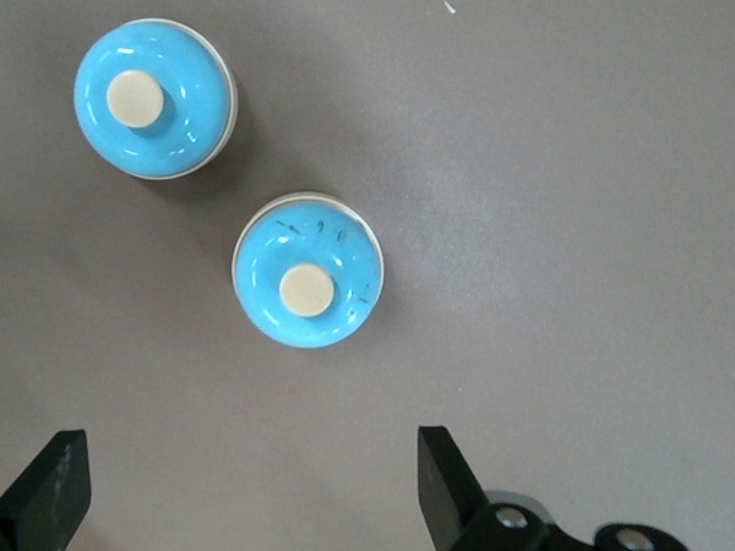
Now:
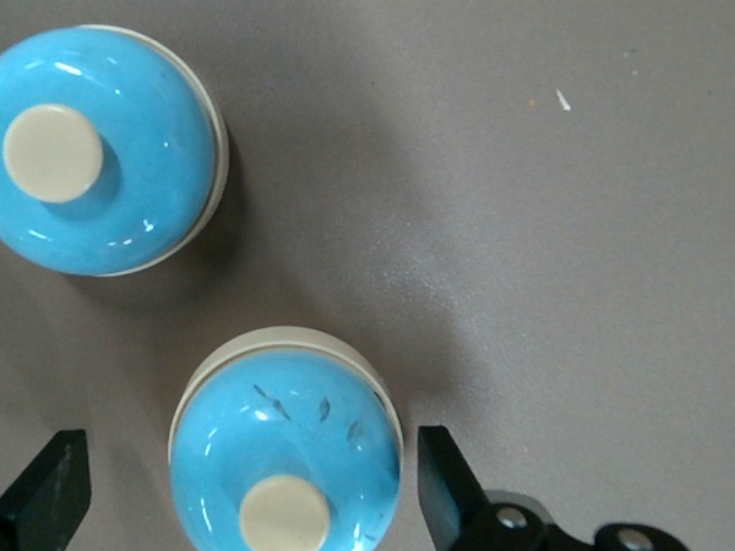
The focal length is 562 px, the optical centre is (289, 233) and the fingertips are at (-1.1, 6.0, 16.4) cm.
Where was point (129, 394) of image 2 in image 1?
[199, 254]
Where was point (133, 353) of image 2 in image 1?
[199, 229]
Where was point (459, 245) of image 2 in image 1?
[398, 118]
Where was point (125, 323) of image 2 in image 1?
[190, 211]
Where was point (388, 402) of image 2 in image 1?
[362, 221]
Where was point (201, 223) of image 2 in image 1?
[227, 133]
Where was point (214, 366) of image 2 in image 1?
[252, 223]
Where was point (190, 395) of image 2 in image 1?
[240, 241]
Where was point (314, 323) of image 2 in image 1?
[309, 187]
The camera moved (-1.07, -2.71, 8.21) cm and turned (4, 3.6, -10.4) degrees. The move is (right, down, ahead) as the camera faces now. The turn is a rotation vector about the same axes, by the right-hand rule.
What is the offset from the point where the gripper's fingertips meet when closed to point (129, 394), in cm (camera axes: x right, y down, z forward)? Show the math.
In image 1: (199, 254)
Lens distortion: small
Corrected for the turn = (199, 254) rotated by (-4, -3.6, 10.4) degrees = (156, 274)
Shift in y = 274 - 394 = -120 px
Pixels from centre = 274 - 233 = 41 px
Depth = (focal length * move down - pixels from centre * move ahead) / shift = (562 * (-2.71) - 41 * 8.21) / (-120) = (-1523.02 - 336.61) / (-120) = -1859.63 / (-120) = 15.5 cm
Right of the camera = (x - centre x) * depth / focal length = (129 - 289) * 15.5 / 562 = -4.4 cm
Down from the camera = (y - centre y) * depth / focal length = (394 - 233) * 15.5 / 562 = 4.4 cm
From the fingertips = (right, down, depth) - fingertips = (-4.4, 4.4, 15.5) - (-1.1, 6.0, 16.4) = (-3.3, -1.6, -0.9) cm
Between the fingers? maybe
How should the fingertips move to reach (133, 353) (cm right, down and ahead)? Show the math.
In image 1: (199, 229)
Lens distortion: small
Corrected for the turn = (199, 229) rotated by (-4, -3.6, 10.4) degrees = (161, 249)
Shift in y = 249 - 353 = -104 px
Pixels from centre = 249 - 233 = 16 px
Depth = (focal length * move down - pixels from centre * move ahead) / shift = (562 * (-2.71) - 16 * 8.21) / (-104) = (-1523.02 - 131.36) / (-104) = -1654.38 / (-104) = 15.9 cm
Right of the camera = (x - centre x) * depth / focal length = (133 - 289) * 15.9 / 562 = -4.4 cm
Down from the camera = (y - centre y) * depth / focal length = (353 - 233) * 15.9 / 562 = 3.4 cm
From the fingertips = (right, down, depth) - fingertips = (-4.4, 3.4, 15.9) - (-1.1, 6.0, 16.4) = (-3.3, -2.6, -0.5) cm
Between the fingers? no
